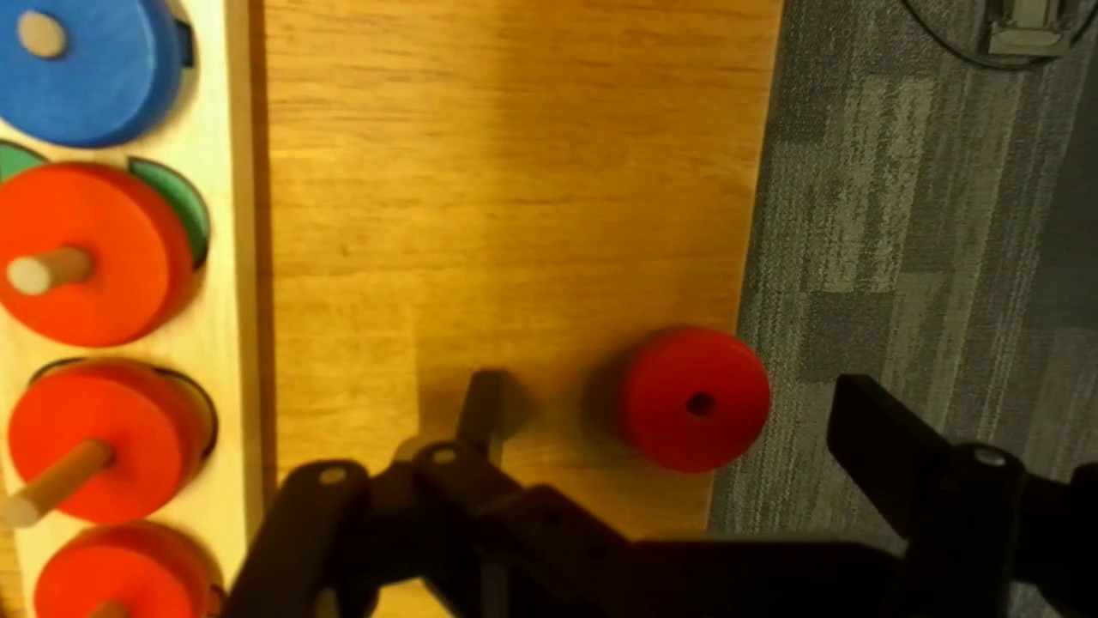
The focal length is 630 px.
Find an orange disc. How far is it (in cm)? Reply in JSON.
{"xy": [74, 204], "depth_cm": 11.9}
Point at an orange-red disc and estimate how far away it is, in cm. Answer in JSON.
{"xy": [131, 565], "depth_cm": 14.2}
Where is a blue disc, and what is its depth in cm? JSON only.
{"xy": [89, 97], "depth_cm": 11.4}
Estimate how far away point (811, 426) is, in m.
1.161
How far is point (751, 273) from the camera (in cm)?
106.7
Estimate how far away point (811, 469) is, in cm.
118.9
